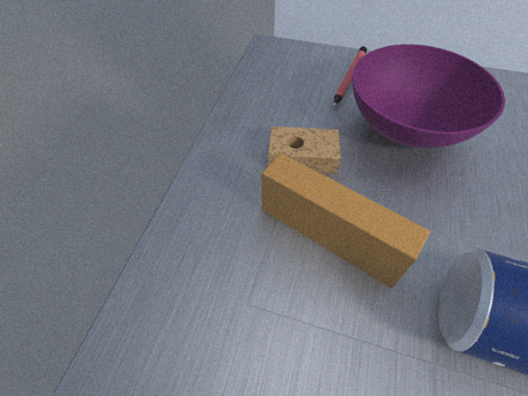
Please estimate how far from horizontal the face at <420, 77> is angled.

52 degrees.

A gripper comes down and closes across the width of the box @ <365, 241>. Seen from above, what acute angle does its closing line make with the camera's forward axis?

36 degrees.

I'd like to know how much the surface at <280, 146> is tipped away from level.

0 degrees.

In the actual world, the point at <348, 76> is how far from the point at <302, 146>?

16 cm.

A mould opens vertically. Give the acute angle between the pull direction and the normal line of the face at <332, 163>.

90 degrees.

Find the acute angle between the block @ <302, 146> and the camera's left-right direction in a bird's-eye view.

4 degrees.

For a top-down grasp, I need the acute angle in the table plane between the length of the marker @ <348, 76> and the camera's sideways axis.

65 degrees.

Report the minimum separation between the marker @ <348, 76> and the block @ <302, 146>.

6 cm.

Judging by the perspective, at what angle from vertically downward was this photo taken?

36 degrees.

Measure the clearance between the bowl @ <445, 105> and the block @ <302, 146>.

3 cm.

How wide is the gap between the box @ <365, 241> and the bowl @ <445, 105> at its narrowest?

10 cm.

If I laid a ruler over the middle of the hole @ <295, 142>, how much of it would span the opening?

2 cm.

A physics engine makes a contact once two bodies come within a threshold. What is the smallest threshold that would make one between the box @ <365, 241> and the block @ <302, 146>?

3 cm.

